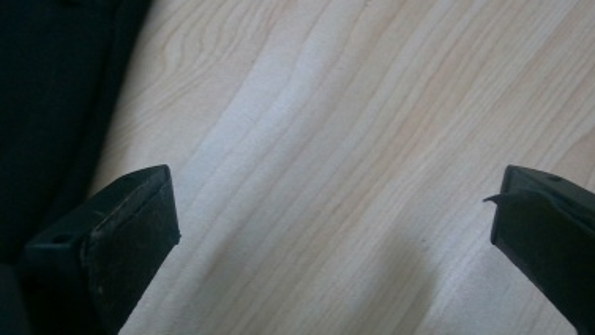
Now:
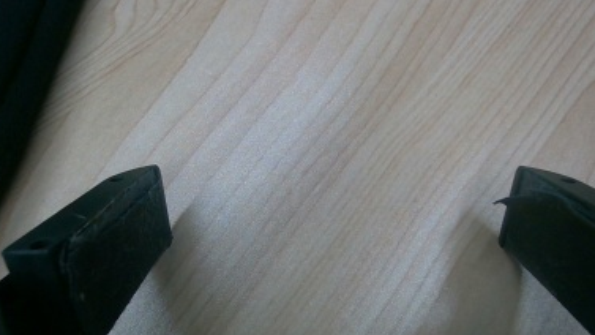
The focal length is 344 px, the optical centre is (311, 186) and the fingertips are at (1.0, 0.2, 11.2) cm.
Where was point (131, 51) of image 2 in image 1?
[181, 90]
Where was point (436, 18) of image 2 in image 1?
[448, 75]
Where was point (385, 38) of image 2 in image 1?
[403, 92]
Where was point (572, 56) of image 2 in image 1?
[561, 117]
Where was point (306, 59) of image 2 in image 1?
[335, 108]
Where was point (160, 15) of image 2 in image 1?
[205, 56]
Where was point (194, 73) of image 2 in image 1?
[238, 114]
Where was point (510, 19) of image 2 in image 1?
[511, 80]
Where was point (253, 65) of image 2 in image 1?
[288, 110]
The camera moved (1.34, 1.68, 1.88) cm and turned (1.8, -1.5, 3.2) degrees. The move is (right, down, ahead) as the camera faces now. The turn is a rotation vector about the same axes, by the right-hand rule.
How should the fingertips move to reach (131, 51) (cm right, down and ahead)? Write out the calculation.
Match in image 1: (181, 90)
Lens distortion: small
Without the rotation = (181, 90) rotated by (-1.8, 1.5, -3.2) degrees = (187, 109)
Parallax in y = 109 − 51 = 58 px
Pixels from centre = 109 − 186 = -77 px
Depth = (focal length × move down − pixels from centre × move ahead) / parallax = (344 × 1.68 − (-77) × 1.88) / 58 = (577.92 − (-144.76)) / 58 = 722.68 / 58 = 12.5 cm
Right of the camera = (x − centre x) × depth / focal length = (131 − 311) × 12.5 / 344 = -6.5 cm
Down from the camera = (y − centre y) × depth / focal length = (51 − 186) × 12.5 / 344 = -4.9 cm
Offset = (right, down, depth) − fingertips = (-6.5, -4.9, 12.5) − (1.0, 0.2, 11.2) = (-7.5, -5.1, 1.3) cm
Would the fingertips close on that exact spot? no
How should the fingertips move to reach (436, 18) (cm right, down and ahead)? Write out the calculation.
Match in image 1: (448, 75)
Lens distortion: small
Without the rotation = (448, 75) rotated by (-1.8, 1.5, -3.2) degrees = (451, 78)
Parallax in y = 78 − 18 = 60 px
Pixels from centre = 78 − 186 = -108 px
Depth = (focal length × move down − pixels from centre × move ahead) / parallax = (344 × 1.68 − (-108) × 1.88) / 60 = (577.92 − (-203.04)) / 60 = 780.96 / 60 = 13.0 cm
Right of the camera = (x − centre x) × depth / focal length = (436 − 311) × 13.0 / 344 = 4.7 cm
Down from the camera = (y − centre y) × depth / focal length = (18 − 186) × 13.0 / 344 = -6.3 cm
Offset = (right, down, depth) − fingertips = (4.7, -6.3, 13.0) − (1.0, 0.2, 11.2) = (3.7, -6.5, 1.8) cm
Would the fingertips close on that exact spot? no
